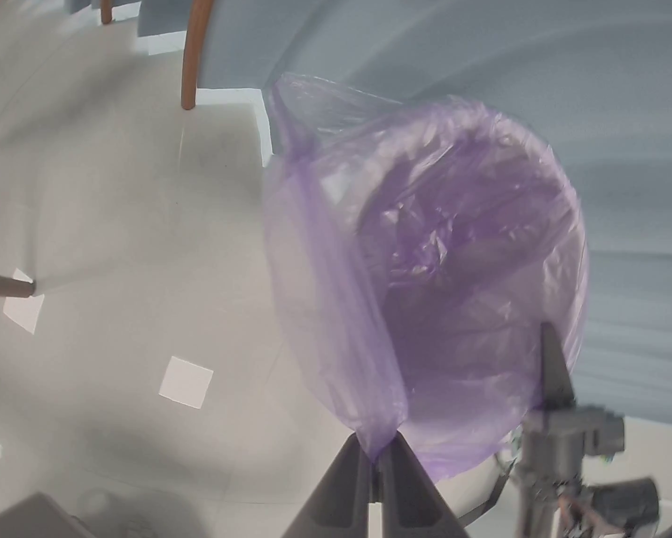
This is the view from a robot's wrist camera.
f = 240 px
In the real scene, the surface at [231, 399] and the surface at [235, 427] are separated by 6 centimetres, point to point.
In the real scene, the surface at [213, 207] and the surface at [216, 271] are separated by 11 centimetres, point to point.
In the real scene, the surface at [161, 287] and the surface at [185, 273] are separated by 5 centimetres, point to point.
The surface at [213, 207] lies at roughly 42 centimetres from the camera.
